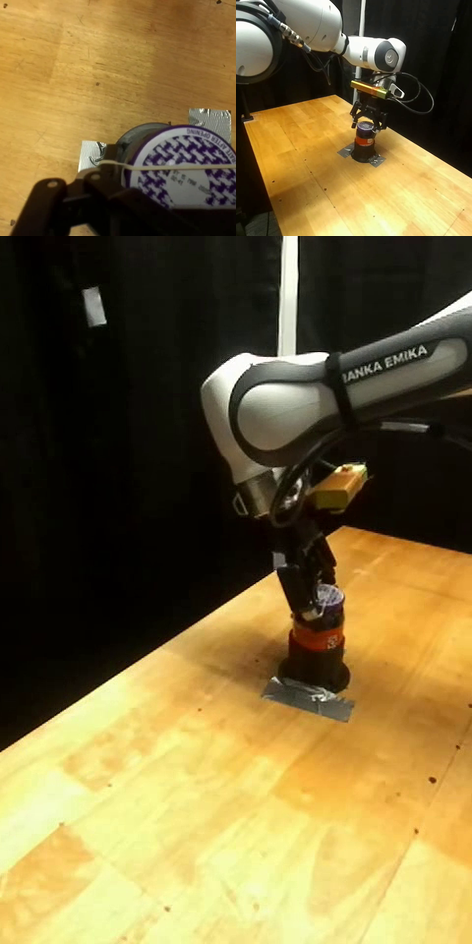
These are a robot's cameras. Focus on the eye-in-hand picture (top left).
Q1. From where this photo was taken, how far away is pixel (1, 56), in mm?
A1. About 280 mm

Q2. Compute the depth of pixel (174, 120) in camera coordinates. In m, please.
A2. About 0.264 m

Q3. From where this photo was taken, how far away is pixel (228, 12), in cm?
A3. About 27.9 cm

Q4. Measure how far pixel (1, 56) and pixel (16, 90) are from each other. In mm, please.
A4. About 43 mm

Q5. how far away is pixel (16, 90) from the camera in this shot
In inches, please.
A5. About 10.8 in

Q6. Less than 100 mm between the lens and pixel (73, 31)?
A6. No

